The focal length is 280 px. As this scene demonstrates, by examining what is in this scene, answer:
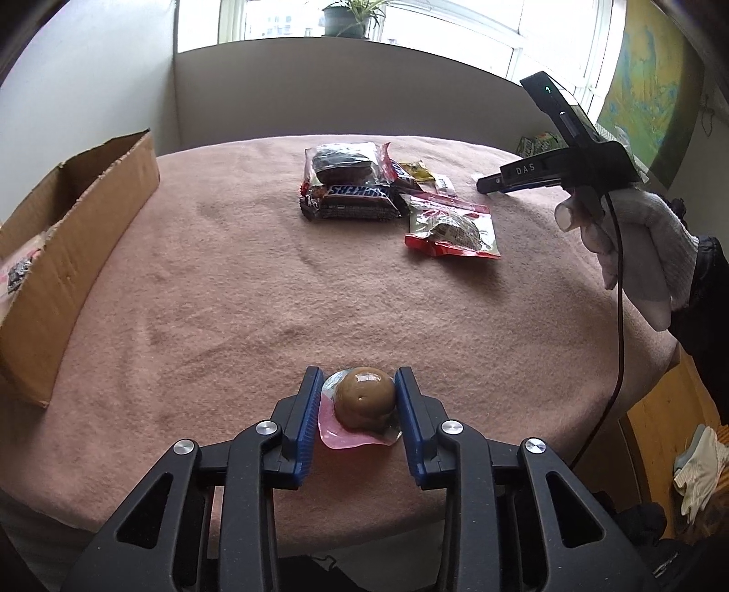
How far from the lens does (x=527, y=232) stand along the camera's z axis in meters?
0.237

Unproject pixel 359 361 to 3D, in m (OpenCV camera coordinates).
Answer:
(0.001, 0.029, 0.135)

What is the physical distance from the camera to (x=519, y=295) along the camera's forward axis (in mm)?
179

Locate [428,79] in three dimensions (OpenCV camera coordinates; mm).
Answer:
(197, -627, 591)

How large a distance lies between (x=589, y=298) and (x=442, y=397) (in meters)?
0.186

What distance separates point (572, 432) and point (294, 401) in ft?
0.499

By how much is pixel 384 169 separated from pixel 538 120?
0.979m

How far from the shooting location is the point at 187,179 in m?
0.234

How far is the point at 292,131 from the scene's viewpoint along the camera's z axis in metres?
0.654

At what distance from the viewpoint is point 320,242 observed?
0.617 feet

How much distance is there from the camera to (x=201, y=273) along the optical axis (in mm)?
159

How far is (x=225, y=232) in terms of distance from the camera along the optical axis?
0.186m

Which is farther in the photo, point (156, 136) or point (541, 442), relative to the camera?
point (156, 136)

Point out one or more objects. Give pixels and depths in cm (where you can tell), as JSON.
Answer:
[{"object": "brown cardboard box", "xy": [78, 255]}, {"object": "dark brown chocolate bar", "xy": [356, 201], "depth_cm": 20.1}, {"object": "pink backing", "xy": [343, 436], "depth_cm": 10.2}]

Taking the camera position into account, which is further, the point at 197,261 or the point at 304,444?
the point at 197,261

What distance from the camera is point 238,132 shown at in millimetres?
612

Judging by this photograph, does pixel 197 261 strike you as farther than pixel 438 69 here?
No

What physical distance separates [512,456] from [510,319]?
115mm
